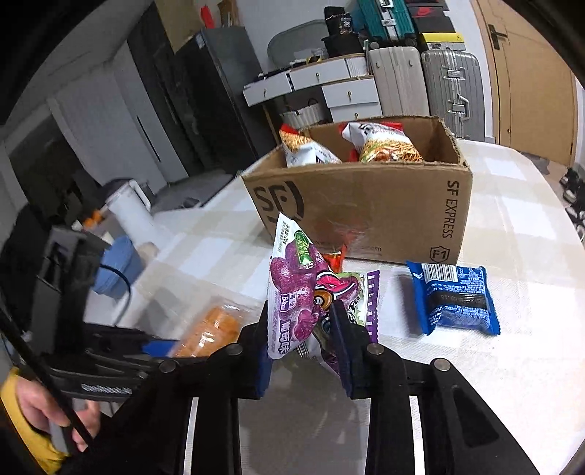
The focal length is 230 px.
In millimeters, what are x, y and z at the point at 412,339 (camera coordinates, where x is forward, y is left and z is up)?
(167, -94, -74)

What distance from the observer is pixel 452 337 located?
0.153 meters

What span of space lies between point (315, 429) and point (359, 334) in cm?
11.4

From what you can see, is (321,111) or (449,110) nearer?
(449,110)

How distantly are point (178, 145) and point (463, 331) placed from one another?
338.2 cm

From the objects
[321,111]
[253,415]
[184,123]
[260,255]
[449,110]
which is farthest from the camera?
[184,123]

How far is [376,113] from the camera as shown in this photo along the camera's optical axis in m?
1.420

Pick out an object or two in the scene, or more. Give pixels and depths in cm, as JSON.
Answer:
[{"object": "blue cookie packet", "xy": [453, 296], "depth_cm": 14.7}, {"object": "SF cardboard box", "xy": [366, 208], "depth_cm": 18.4}, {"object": "purple grape-candy packet", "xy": [296, 292], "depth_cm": 11.3}]

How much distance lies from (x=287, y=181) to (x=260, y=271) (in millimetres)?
128

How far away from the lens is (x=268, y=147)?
2.167 metres

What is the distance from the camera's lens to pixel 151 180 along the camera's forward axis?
2.919 m

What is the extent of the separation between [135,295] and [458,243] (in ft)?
1.624

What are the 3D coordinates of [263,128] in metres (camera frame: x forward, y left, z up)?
(2.029, 0.415, 1.278)

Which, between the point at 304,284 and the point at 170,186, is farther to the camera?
the point at 170,186

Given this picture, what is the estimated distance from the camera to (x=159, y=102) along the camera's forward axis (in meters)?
2.013

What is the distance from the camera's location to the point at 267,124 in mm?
2035

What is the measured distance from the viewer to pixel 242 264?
30.4cm

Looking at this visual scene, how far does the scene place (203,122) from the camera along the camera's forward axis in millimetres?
2027
